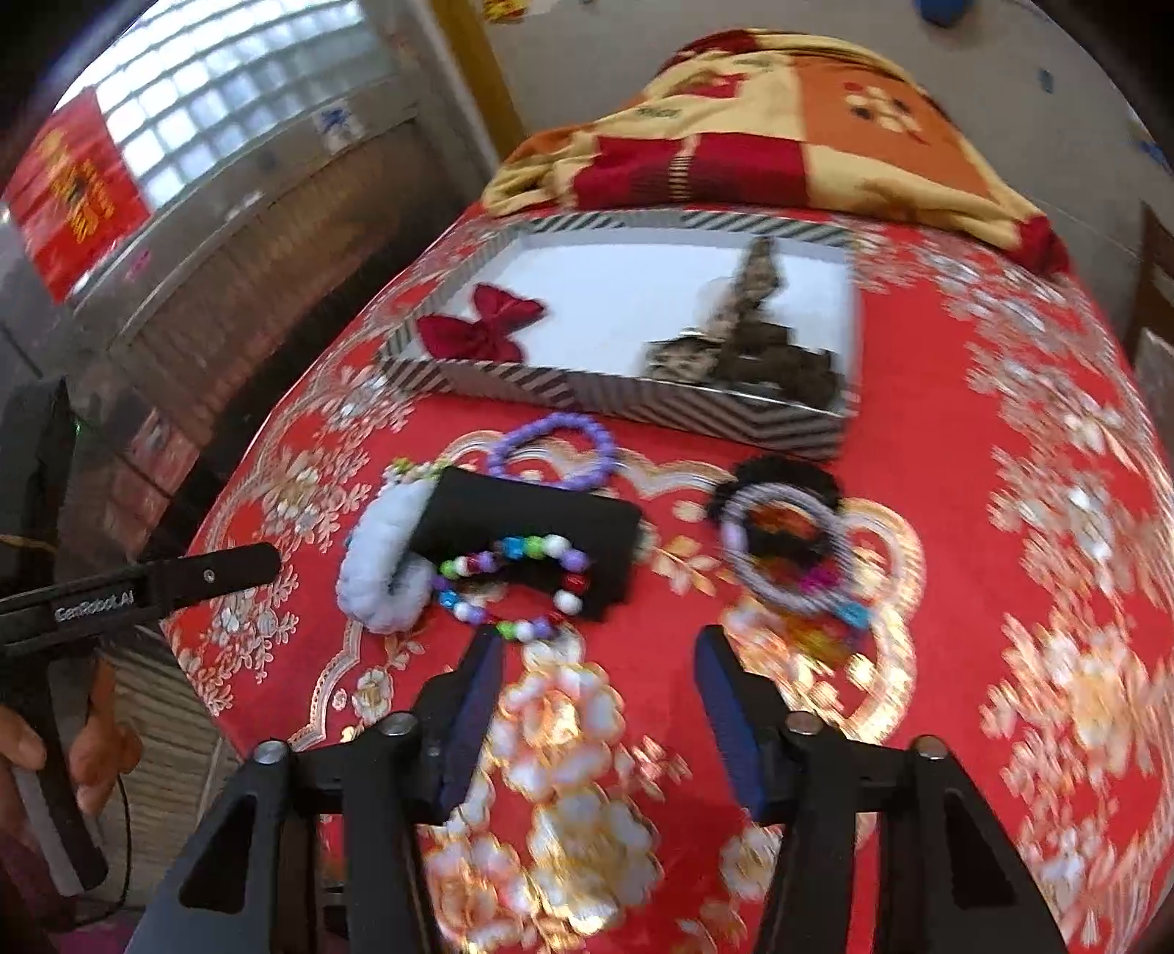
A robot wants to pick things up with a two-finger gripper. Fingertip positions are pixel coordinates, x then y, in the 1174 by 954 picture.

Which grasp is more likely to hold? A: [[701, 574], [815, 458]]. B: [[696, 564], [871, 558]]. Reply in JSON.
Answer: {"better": "B", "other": "blocked"}

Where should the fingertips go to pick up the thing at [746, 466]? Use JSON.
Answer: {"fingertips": [[699, 556], [864, 540]]}

